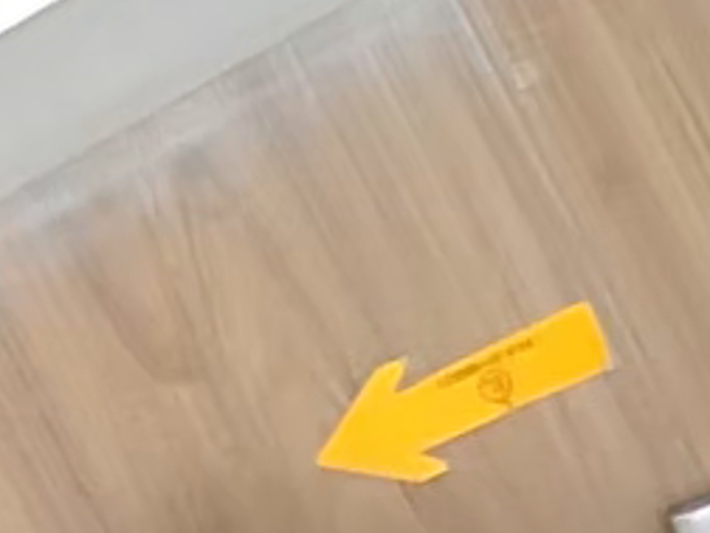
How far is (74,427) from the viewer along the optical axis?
0.678 meters

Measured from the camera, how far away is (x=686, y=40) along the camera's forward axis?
25.61 inches

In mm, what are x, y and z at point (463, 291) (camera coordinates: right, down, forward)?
(44, 11, 661)

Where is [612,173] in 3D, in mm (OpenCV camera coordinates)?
(103, -37, 654)

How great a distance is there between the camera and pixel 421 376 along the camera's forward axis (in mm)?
659

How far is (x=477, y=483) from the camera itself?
654mm

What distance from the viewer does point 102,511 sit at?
0.674m

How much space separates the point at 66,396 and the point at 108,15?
0.532 ft

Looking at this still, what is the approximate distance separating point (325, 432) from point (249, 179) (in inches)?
4.36

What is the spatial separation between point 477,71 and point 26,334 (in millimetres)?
219

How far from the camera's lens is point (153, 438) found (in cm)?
67.1

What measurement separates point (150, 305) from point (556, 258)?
170 millimetres

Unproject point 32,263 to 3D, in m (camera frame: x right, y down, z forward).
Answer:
(-0.138, -0.001, 0.682)

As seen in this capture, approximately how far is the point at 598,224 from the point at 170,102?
180 millimetres

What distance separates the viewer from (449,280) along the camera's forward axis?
662 millimetres

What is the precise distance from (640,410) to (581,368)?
0.095 feet

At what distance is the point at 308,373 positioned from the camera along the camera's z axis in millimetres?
666

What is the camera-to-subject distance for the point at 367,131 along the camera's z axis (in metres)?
0.668
